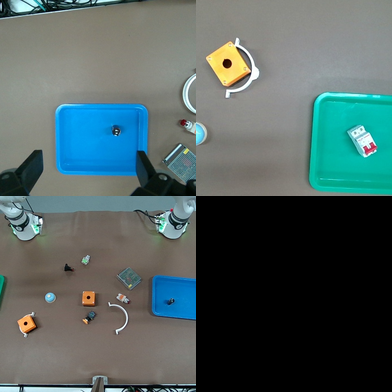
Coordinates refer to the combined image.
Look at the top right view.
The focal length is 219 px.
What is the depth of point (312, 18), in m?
0.551
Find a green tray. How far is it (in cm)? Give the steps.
Pixel: (314, 141)
Edges: (372, 194), (378, 95)
Apparent size = √((378 − 372)² + (194 − 95)²) = 99 px
True size ≈ 26.3 cm
Distance = focal length × true size ÷ apparent size = 219 × 26.3 ÷ 99 = 58.2 cm
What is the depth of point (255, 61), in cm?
56.6
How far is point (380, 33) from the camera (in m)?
0.556
